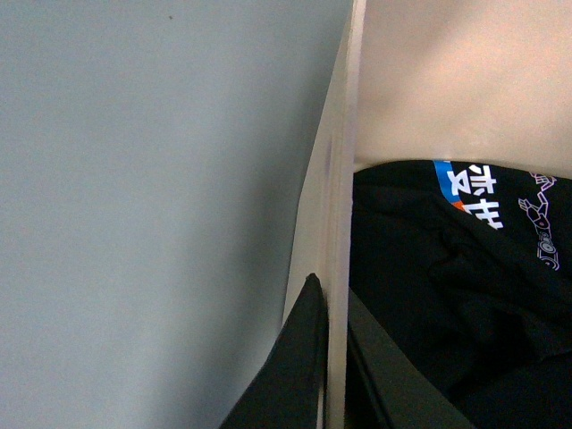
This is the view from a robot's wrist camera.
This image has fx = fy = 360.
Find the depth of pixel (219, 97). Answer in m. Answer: 0.340 m
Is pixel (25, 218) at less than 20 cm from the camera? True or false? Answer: False
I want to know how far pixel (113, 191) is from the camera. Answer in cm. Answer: 32.4 cm
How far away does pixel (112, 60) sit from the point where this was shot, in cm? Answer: 34.1 cm
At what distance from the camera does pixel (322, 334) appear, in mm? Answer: 74 mm
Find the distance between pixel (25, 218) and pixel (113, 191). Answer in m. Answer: 0.081 m
